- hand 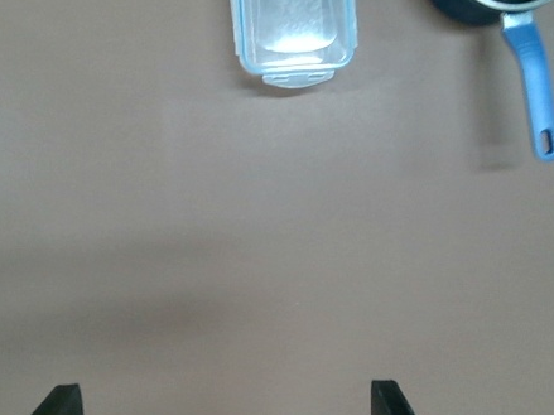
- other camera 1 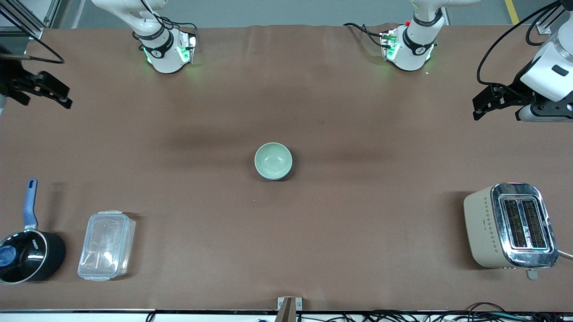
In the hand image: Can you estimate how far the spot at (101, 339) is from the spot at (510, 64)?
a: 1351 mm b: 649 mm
b
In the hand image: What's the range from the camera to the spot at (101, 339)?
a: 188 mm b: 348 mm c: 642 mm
c
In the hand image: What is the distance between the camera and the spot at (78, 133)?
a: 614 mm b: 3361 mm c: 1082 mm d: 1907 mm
a
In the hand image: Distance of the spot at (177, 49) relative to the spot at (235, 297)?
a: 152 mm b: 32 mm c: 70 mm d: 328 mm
d
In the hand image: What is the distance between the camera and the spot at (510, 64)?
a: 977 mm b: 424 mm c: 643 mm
c
